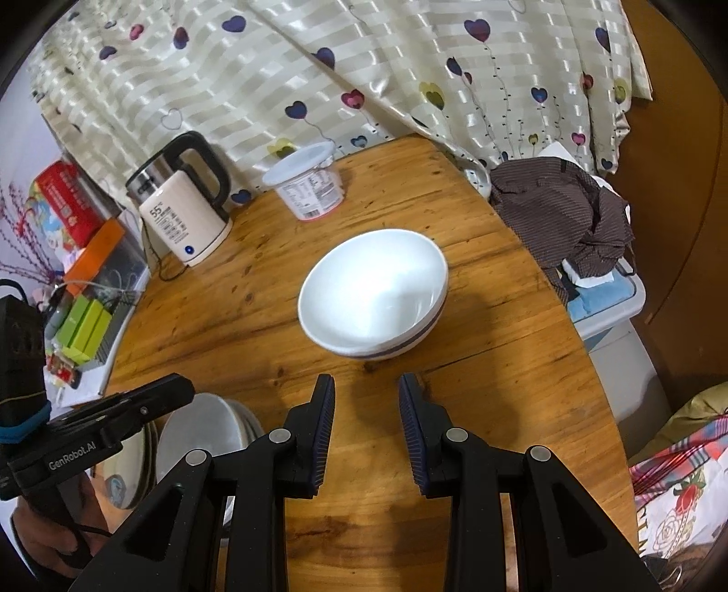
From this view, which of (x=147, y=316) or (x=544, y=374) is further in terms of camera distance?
(x=147, y=316)

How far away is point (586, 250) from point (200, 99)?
0.895m

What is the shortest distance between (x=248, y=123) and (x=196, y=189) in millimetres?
201

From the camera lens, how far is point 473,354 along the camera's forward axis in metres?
0.200

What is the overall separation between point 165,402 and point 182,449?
76 mm

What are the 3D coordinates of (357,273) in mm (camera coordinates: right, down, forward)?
(-5, -30, 233)

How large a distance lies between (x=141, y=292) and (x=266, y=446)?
0.839 m

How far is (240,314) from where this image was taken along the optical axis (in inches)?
13.19

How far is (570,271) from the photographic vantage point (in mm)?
492

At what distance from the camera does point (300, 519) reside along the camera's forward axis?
0.166m

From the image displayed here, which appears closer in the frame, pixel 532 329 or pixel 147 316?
pixel 532 329

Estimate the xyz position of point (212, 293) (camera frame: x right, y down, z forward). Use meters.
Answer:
(-0.240, -0.024, 0.398)

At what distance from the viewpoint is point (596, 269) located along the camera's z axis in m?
0.445

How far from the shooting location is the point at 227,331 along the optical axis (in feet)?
1.071

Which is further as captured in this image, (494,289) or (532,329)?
(494,289)

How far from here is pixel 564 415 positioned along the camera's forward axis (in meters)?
0.145

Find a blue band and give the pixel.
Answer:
(30,424)

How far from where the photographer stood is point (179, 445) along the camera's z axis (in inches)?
6.87
